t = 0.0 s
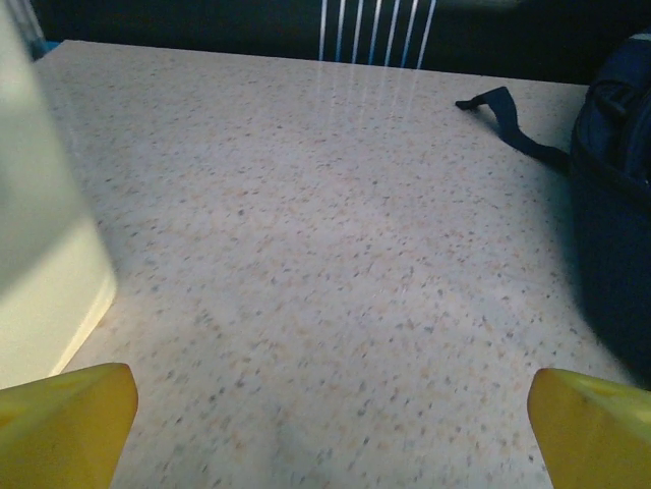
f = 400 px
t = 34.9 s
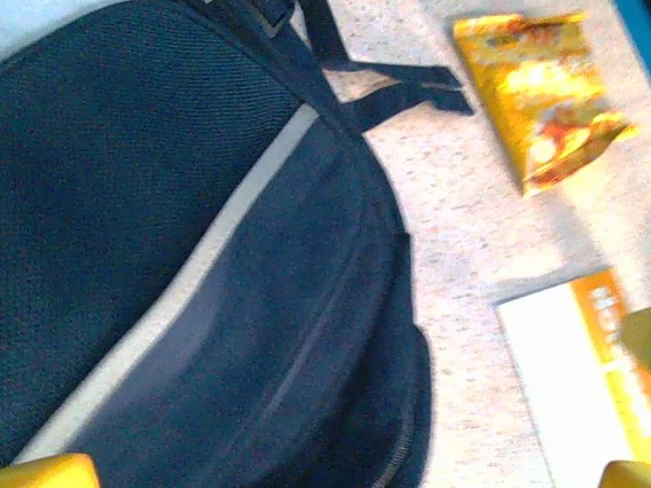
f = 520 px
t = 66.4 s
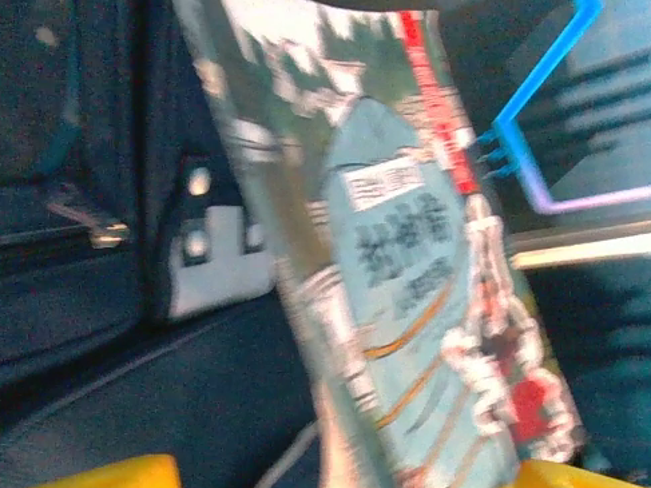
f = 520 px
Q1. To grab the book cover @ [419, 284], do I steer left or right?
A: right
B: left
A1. A

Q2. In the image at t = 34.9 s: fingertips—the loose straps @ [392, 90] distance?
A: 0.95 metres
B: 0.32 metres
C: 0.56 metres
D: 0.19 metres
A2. B

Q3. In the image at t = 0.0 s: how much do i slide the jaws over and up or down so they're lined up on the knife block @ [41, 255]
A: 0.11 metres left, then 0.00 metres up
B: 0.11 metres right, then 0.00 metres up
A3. A

